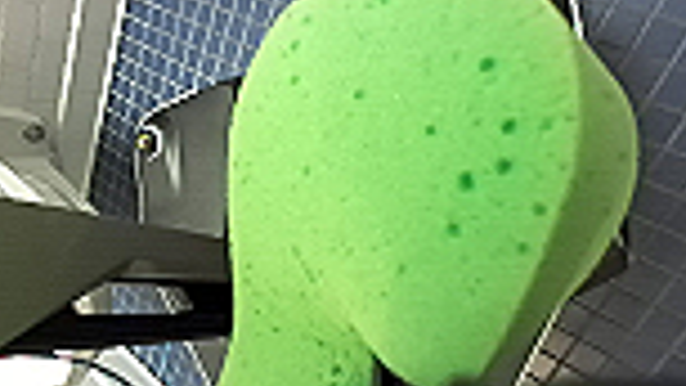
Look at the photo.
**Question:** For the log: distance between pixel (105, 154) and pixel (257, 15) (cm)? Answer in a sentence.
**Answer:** Pixel (105, 154) and pixel (257, 15) sit about 61.5 cm from each other.

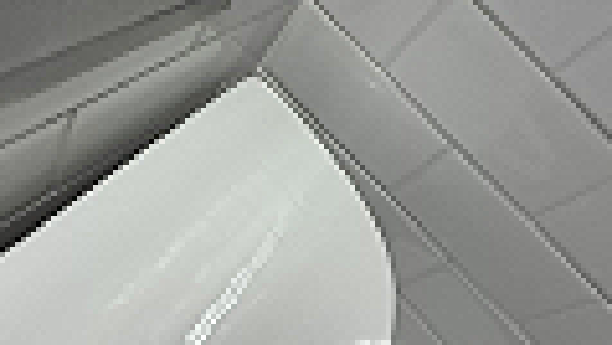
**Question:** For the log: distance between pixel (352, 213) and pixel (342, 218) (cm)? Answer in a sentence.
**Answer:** Pixel (352, 213) and pixel (342, 218) sit about 1.1 cm from each other.

